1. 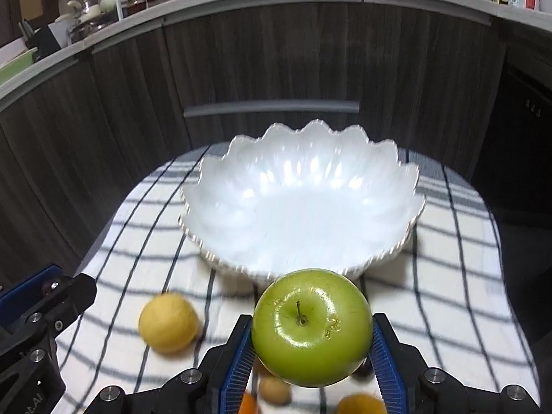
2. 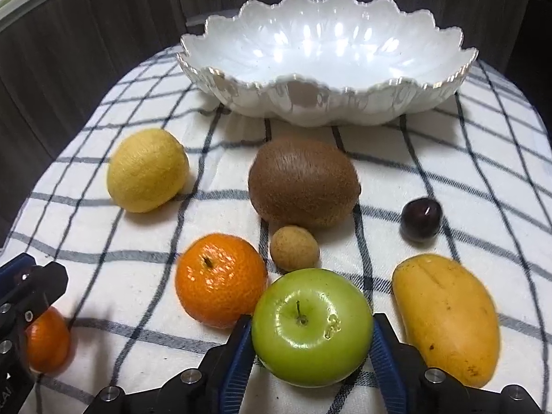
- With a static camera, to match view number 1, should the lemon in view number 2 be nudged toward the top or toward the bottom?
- toward the bottom
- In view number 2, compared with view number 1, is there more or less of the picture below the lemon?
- more
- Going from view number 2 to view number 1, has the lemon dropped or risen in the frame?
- dropped
